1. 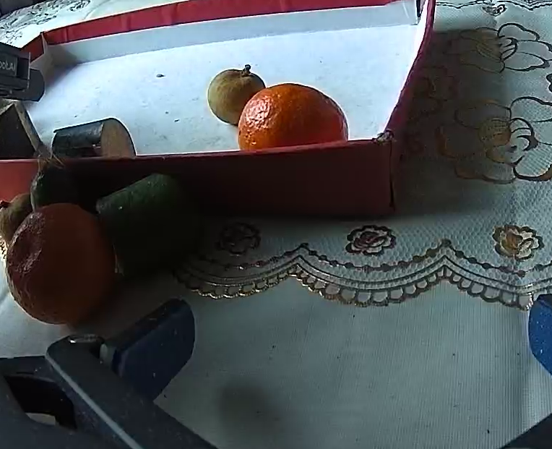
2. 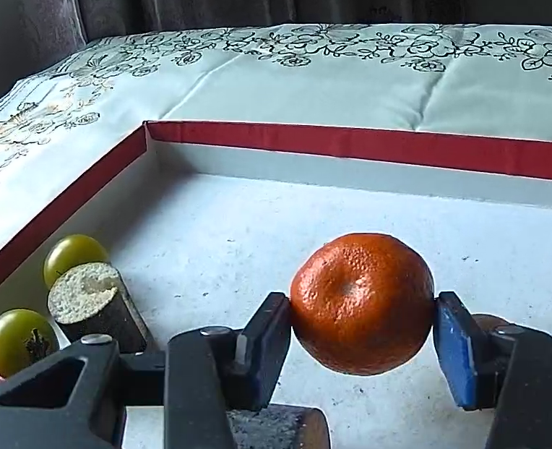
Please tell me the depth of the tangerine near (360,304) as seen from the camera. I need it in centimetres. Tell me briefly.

12.6 centimeters.

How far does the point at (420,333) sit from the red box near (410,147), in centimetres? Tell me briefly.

Straight line: 15.0 centimeters.

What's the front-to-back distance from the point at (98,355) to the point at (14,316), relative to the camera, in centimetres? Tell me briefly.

The point at (14,316) is 11.6 centimeters farther back.

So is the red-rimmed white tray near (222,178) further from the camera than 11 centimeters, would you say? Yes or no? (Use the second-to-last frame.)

Yes.

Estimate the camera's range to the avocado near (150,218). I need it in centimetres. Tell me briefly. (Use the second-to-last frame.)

19.2 centimeters from the camera.

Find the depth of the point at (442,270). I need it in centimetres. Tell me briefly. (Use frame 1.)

17.2 centimeters.

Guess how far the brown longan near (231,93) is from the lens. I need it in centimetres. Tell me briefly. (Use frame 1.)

Approximately 26.0 centimeters.

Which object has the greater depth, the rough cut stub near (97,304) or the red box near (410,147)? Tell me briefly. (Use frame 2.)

The red box is the farther one.

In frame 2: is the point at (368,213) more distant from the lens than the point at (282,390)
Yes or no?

Yes.

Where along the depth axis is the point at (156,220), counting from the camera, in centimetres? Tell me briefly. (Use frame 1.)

It's about 19.2 centimeters away.

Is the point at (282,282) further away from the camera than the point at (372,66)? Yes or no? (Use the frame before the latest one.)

No.

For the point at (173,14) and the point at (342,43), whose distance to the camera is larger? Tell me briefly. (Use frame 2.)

The point at (173,14) is further away.

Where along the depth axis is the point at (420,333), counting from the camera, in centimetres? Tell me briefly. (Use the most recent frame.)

Depth: 12.8 centimeters.

